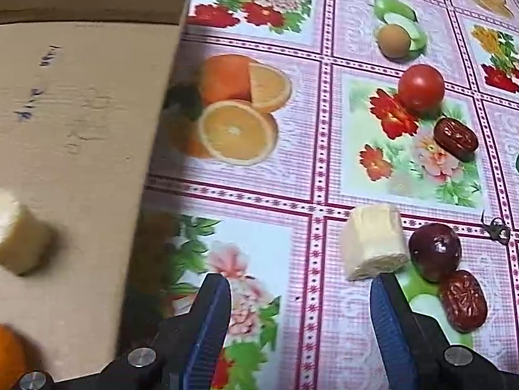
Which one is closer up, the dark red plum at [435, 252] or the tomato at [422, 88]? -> The dark red plum is the nearer one.
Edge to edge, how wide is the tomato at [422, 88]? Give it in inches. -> 1.3 in
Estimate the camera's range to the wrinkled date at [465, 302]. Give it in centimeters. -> I'd say 17.0 cm.
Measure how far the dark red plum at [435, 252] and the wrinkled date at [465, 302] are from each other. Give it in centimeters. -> 3.0 cm or so.
